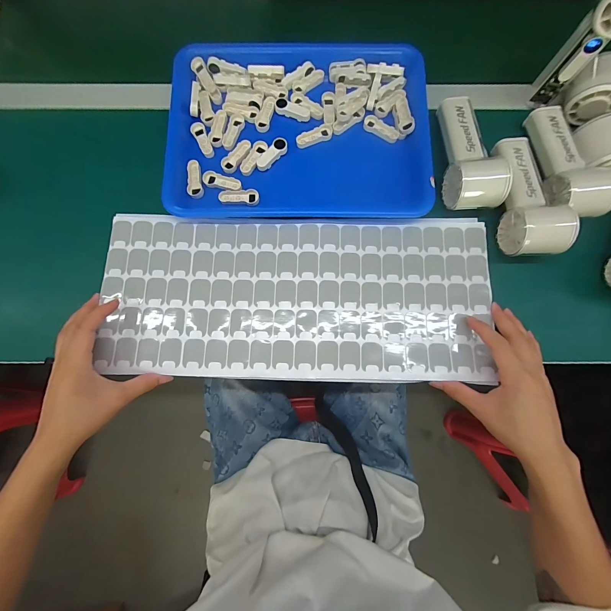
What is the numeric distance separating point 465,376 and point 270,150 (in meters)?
0.370

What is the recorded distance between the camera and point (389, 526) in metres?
0.420

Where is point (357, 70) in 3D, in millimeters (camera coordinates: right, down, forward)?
(71, -321, 397)

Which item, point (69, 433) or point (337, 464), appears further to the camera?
point (337, 464)

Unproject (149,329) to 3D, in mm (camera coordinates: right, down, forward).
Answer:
(-188, 29, 351)

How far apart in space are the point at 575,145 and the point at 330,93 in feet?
1.034

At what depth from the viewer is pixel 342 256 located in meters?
0.364

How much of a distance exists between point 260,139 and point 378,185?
16.9 centimetres

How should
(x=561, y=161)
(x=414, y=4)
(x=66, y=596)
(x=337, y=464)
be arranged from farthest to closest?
(x=66, y=596) > (x=414, y=4) > (x=337, y=464) > (x=561, y=161)

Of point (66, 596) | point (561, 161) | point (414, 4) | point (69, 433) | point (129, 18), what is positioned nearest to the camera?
point (69, 433)

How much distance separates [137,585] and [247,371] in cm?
111.1

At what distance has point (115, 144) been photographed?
1.598 ft

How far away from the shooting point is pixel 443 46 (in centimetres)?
61.1

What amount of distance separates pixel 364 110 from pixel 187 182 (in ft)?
0.841

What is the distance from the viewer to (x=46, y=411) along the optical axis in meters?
0.289

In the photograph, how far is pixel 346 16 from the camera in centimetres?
63.7

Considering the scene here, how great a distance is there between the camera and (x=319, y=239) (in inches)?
14.43

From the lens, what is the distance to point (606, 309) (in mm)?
360

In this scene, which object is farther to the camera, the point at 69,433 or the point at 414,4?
the point at 414,4

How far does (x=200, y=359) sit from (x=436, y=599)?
345 mm

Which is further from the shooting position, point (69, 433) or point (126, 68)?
point (126, 68)

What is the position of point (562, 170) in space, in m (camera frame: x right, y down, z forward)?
(0.312, -0.164, 0.353)

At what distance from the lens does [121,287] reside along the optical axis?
0.358 m
